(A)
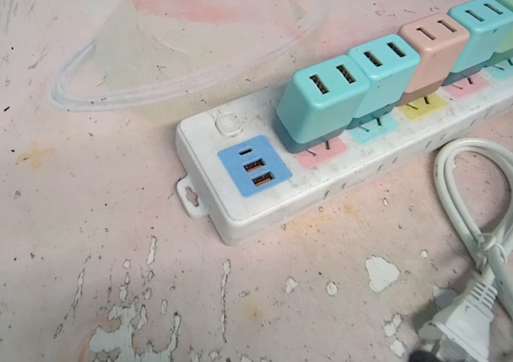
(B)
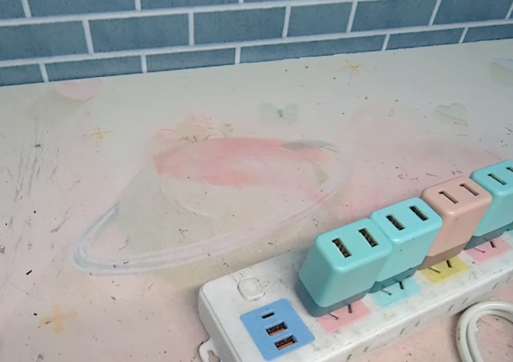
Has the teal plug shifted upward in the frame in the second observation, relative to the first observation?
No.
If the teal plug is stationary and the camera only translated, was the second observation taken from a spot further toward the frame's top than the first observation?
Yes.
